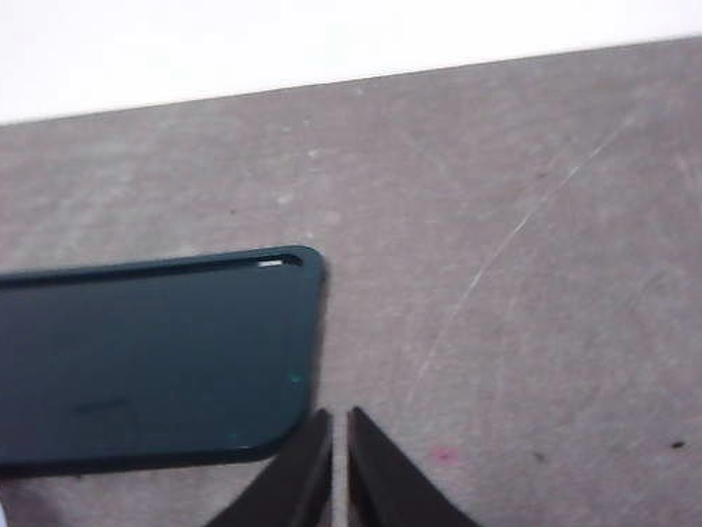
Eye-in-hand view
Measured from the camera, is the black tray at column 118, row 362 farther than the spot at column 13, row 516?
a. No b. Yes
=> b.
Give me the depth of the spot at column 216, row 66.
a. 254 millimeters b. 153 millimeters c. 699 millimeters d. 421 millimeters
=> c.
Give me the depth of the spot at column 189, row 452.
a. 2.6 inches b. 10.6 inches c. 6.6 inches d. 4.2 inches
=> b.
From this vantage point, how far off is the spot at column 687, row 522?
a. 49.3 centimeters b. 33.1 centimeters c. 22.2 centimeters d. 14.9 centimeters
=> c.
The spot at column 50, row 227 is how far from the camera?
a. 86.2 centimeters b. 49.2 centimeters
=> b.
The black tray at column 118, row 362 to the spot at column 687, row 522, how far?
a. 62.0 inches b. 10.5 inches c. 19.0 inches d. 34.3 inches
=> b.
